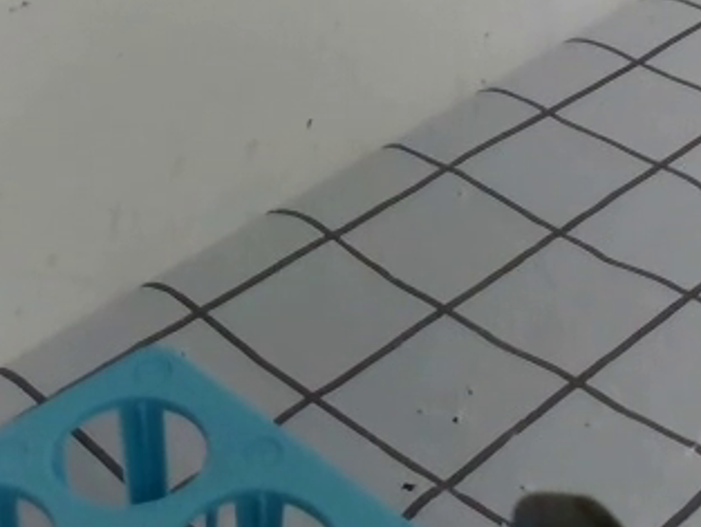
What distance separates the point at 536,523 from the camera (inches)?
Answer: 4.3
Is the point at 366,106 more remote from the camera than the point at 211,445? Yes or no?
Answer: Yes
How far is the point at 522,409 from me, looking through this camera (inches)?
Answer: 12.6
